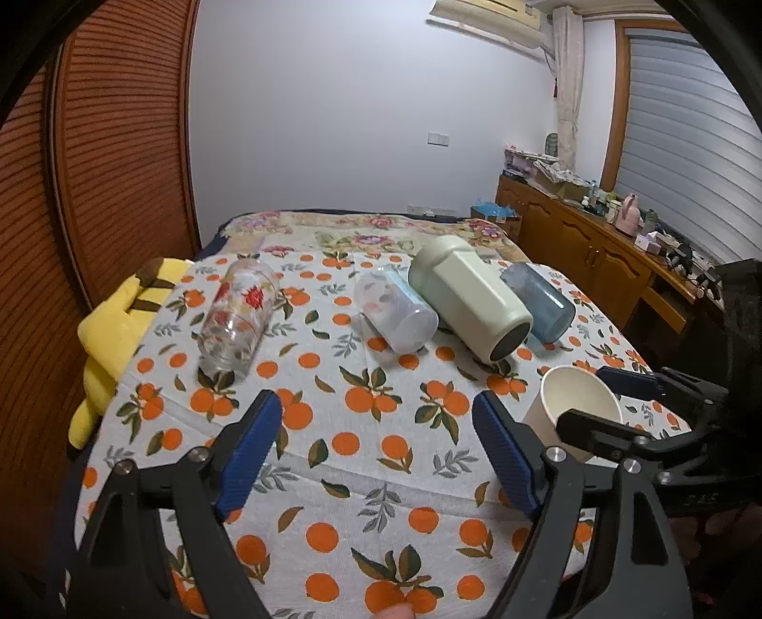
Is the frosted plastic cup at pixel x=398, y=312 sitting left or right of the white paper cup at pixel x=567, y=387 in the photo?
left
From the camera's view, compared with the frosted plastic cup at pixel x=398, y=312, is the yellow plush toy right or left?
left
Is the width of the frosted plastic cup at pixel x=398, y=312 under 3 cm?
No
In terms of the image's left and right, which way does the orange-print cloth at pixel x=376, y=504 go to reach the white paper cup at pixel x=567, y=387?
right
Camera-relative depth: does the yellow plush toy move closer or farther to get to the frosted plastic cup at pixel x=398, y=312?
closer
